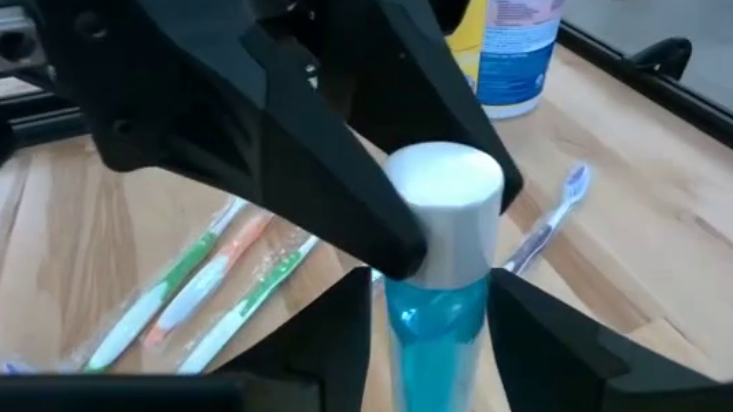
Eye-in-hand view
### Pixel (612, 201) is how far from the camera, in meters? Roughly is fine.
Looks like 0.34 m.

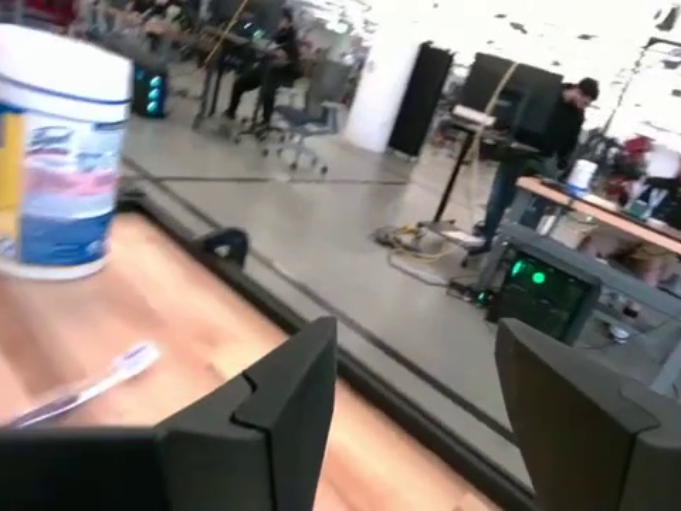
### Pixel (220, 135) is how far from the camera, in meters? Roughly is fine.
Looks like 5.07 m.

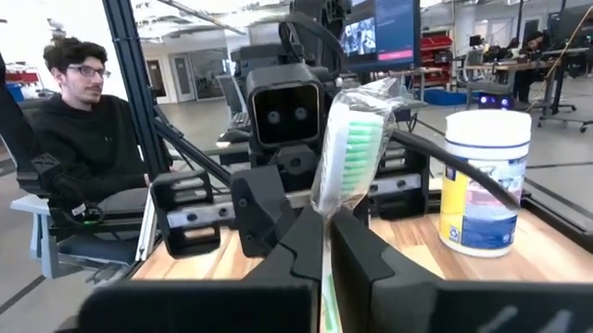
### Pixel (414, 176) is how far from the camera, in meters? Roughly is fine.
Looks like 0.21 m.

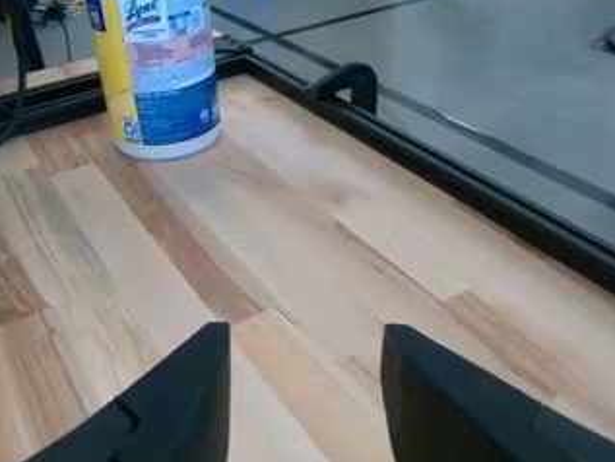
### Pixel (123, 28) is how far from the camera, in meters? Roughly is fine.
Looks like 0.51 m.

